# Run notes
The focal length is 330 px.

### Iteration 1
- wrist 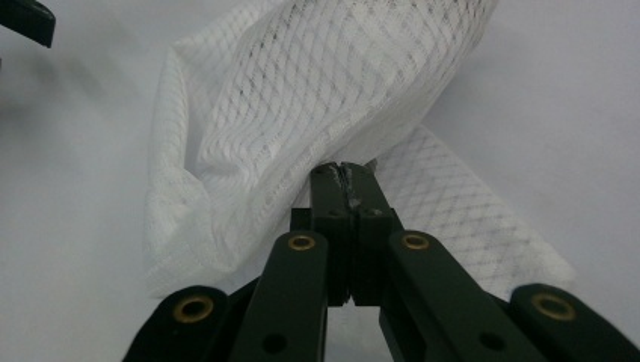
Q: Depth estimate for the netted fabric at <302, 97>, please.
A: about 13.6 cm

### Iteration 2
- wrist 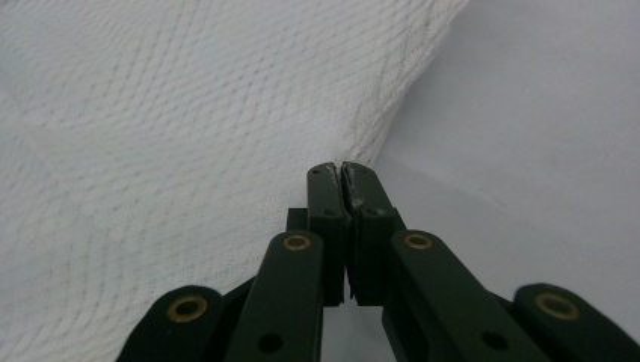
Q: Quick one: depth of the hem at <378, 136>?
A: about 11.4 cm
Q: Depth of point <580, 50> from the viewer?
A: about 12.8 cm
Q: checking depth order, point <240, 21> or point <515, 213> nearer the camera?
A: point <515, 213>
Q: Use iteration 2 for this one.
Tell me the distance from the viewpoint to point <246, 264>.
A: about 10.1 cm
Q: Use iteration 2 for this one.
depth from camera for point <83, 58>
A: about 17.3 cm
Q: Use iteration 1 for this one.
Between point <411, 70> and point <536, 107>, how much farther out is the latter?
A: about 4.6 cm
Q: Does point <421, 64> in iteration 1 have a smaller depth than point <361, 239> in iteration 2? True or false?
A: false
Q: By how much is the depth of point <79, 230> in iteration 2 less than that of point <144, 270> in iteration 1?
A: 3.4 cm
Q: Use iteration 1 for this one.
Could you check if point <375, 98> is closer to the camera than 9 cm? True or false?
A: false
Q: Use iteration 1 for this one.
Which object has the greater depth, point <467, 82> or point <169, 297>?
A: point <467, 82>
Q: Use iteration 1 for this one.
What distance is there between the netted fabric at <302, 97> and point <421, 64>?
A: about 4.8 cm
